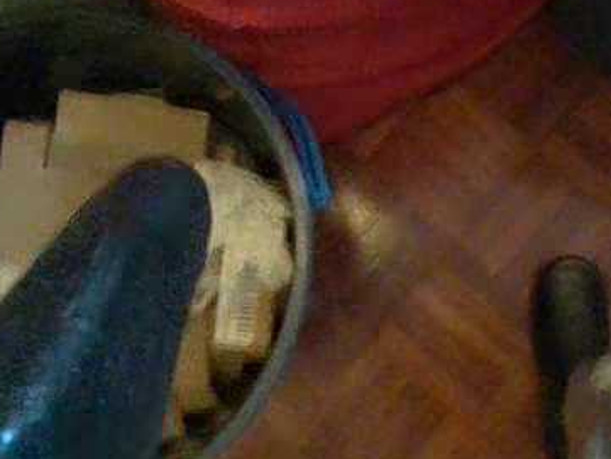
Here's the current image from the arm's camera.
> How much farther away does point column 335, row 319 sit than the dark waste bin at column 283, row 144? (in millimetres)
249 mm.
> Judging from the image, how far is point column 374, row 66 from the dark waste bin at column 283, row 144? (in millimetres)
181 mm.
> which one closer to camera, the parquet floor at column 413, row 424 or point column 374, row 66?
Point column 374, row 66.
> Point column 63, row 342 — depth? (in millimetres)
65 mm.
> Say which is nearer to the lens: point column 471, row 297 or point column 244, row 361.
Point column 244, row 361.
> I want to know how far point column 379, row 49 is from the camera. (in millimetres)
540 mm.
